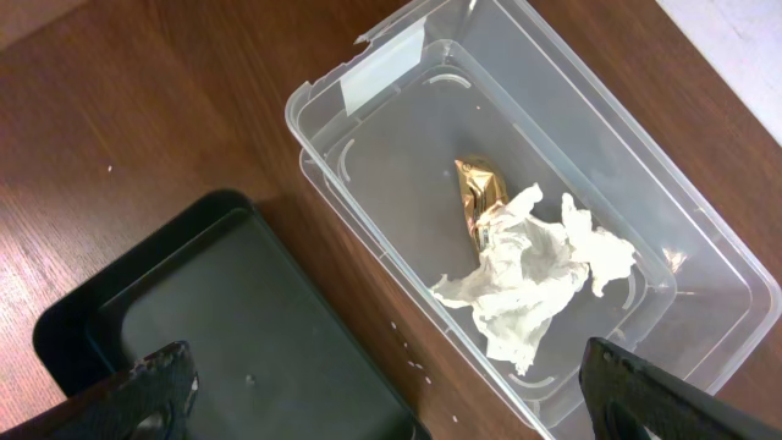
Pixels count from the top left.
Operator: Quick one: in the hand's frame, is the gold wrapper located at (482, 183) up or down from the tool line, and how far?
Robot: down: 4.6 centimeters
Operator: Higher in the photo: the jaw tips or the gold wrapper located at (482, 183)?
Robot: the gold wrapper located at (482, 183)
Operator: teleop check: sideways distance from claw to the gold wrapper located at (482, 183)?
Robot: right: 7.5 centimeters
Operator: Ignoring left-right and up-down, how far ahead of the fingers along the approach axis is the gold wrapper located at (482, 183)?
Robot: roughly 24.2 centimeters
